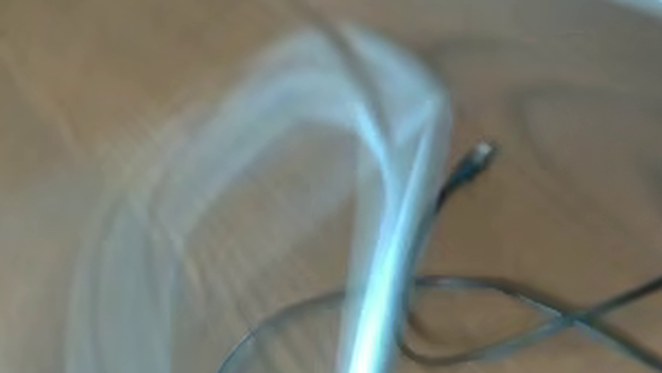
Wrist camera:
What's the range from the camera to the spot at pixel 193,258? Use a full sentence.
The spot at pixel 193,258 appears at a camera distance of 21.6 inches.
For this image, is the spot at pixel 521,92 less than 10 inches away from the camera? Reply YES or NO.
NO
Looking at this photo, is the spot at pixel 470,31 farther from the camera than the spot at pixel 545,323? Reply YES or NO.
YES
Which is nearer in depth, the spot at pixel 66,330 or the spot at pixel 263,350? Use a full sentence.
In this photo, of the spot at pixel 66,330 and the spot at pixel 263,350, the one closer to the camera is the spot at pixel 263,350.
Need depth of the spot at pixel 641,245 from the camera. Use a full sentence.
The range from the camera to the spot at pixel 641,245 is 15.9 inches.
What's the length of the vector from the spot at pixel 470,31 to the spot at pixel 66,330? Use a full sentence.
A straight line from the spot at pixel 470,31 to the spot at pixel 66,330 would be 15.7 inches long.
